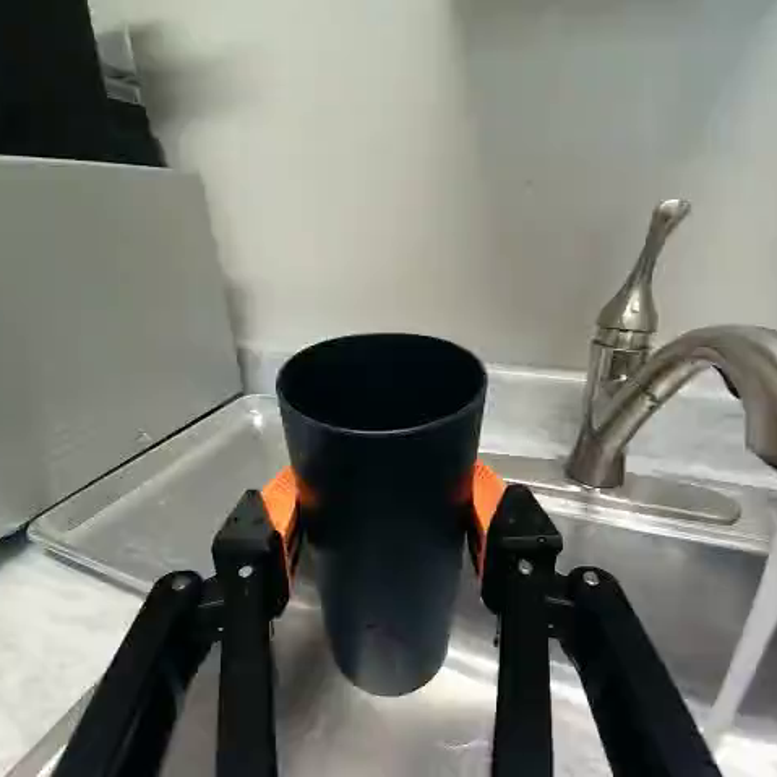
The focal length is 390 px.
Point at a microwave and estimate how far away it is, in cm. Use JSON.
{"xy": [42, 309], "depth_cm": 33.0}
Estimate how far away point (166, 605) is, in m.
0.11
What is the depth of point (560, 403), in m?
0.47
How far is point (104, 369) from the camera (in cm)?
38.8
